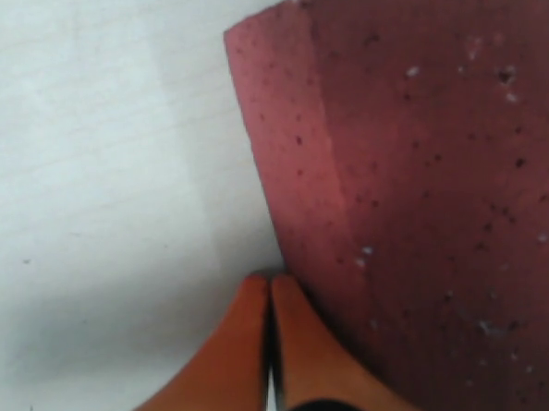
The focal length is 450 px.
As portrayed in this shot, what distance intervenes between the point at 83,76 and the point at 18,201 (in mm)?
31

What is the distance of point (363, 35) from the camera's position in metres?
0.067

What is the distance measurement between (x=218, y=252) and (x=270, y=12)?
63 millimetres

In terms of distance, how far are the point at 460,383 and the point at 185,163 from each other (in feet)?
0.245

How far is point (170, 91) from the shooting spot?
10.5 cm

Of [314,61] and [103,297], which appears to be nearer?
[314,61]

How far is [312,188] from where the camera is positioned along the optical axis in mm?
85

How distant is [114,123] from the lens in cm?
10.2

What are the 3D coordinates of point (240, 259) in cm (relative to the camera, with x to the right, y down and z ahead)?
(-0.9, 1.4, 12.1)

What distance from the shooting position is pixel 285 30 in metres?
0.072

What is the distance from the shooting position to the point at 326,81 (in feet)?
0.222

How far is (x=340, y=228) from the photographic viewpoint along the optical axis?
0.078 m

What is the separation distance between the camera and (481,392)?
0.296ft

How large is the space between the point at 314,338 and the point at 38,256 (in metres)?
0.065

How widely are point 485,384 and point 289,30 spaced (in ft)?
0.246

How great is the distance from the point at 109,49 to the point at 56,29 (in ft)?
0.035

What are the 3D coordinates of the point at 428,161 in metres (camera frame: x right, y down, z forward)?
(0.025, -0.007, 0.075)

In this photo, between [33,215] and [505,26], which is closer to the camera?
[505,26]

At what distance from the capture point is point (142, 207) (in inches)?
4.29

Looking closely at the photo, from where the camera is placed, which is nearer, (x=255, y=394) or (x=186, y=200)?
(x=255, y=394)

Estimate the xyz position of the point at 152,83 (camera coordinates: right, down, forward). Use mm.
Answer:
(-28, -28, 103)
